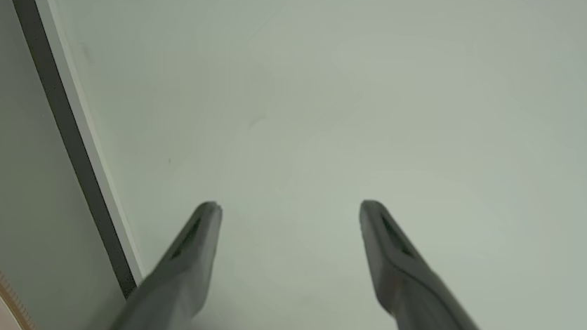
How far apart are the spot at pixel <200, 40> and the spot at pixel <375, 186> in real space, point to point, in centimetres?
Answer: roughly 38.7 cm
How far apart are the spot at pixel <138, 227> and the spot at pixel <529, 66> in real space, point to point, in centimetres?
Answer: roughly 76.3 cm
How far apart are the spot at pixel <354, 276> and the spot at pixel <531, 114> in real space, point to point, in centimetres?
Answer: roughly 43.7 cm
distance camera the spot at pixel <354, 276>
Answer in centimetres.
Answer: roughly 72.2 cm
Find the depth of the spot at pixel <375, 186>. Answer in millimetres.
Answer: roughly 629 mm
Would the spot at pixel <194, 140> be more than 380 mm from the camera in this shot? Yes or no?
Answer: yes
